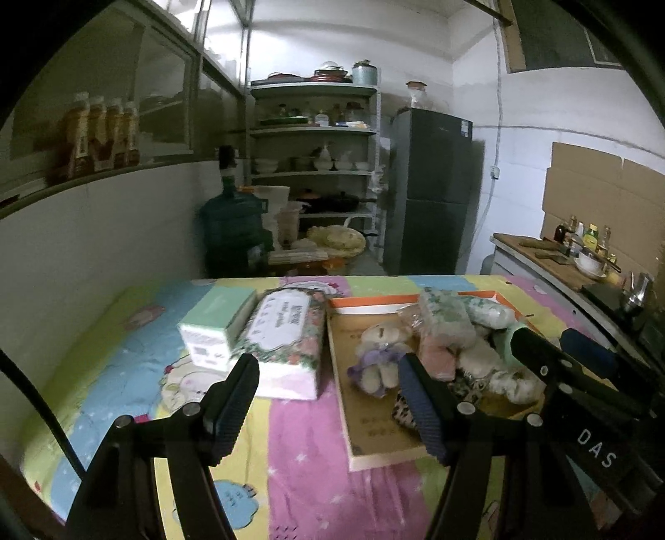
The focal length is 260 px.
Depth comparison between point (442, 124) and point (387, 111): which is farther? point (387, 111)
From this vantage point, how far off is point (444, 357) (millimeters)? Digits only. 237
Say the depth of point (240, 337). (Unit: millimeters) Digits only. 248
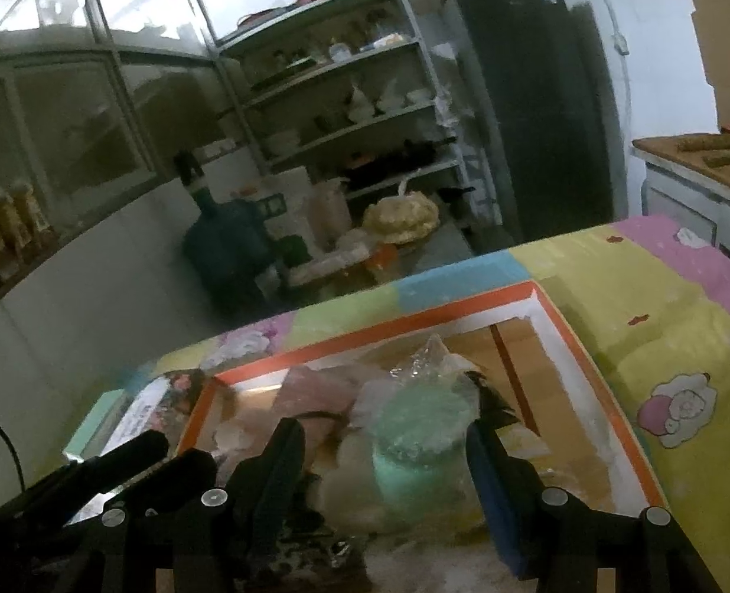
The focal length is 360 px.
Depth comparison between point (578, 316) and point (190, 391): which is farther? point (190, 391)
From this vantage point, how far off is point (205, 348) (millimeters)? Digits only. 461
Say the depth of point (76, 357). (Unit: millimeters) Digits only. 552
